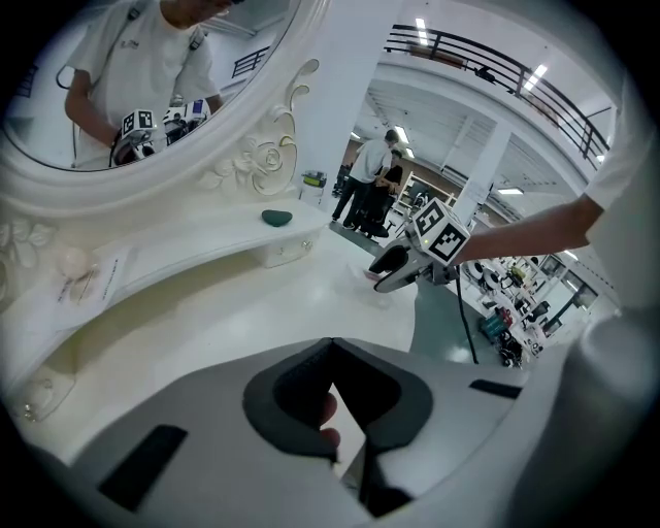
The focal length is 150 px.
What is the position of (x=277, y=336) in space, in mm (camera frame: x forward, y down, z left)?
(206, 107, 75)

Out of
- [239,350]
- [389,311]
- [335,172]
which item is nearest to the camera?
[239,350]

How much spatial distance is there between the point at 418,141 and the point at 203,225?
17.741 feet

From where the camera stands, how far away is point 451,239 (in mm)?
203

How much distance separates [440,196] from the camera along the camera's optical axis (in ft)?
13.330

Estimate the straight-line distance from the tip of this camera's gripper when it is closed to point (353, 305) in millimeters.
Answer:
194

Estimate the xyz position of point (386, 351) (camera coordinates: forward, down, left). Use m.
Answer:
(0.084, 0.053, -0.034)

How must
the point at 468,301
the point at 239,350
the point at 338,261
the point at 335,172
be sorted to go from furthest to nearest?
the point at 468,301 > the point at 335,172 > the point at 338,261 > the point at 239,350

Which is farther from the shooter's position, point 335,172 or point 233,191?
point 335,172

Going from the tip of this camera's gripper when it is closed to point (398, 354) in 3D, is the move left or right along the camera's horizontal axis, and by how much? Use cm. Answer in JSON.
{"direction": "right", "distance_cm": 3.1}

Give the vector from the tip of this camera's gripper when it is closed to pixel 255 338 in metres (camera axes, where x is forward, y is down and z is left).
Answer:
(0.082, 0.053, 0.112)

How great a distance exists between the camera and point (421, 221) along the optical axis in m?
0.245

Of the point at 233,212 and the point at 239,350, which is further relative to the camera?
the point at 233,212

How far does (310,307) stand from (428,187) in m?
5.615

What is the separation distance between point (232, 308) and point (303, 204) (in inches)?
11.54

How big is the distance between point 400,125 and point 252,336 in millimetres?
5056

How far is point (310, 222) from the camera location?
0.316 metres

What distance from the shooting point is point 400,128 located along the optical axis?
313.3 cm

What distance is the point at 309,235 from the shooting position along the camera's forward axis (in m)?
0.336

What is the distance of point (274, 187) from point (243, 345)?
1.038 feet

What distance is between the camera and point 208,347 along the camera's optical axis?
0.519 feet

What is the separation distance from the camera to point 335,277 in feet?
1.134

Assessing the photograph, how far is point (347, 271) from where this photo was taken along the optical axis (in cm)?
37.7

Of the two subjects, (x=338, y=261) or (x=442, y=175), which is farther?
(x=442, y=175)

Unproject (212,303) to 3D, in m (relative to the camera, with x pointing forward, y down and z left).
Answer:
(0.205, 0.064, 0.183)

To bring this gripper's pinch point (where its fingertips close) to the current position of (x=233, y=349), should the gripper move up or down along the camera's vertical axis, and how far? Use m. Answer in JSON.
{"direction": "down", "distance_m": 0.060}

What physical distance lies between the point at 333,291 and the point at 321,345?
21.9cm
